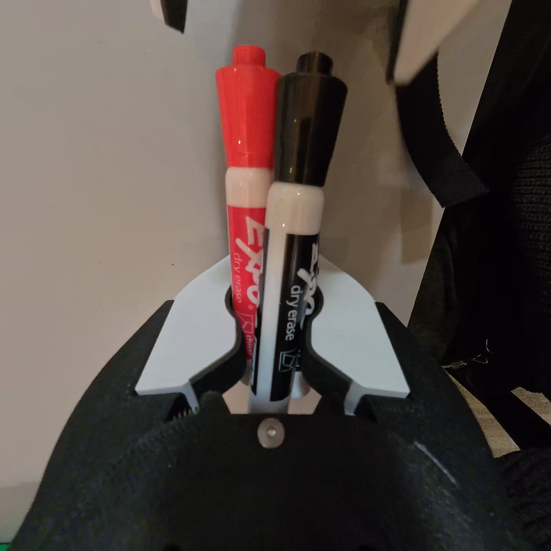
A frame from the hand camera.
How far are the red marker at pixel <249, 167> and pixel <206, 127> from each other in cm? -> ~7.4 cm
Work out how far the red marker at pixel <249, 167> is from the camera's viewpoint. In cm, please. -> ~6.9 cm
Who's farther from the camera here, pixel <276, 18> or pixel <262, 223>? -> pixel <276, 18>
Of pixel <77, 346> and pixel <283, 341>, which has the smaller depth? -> pixel <283, 341>
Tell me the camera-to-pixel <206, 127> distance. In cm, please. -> ~12.0 cm
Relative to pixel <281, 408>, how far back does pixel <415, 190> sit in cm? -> ~5.0 cm
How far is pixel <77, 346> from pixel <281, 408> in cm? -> ~15.0 cm
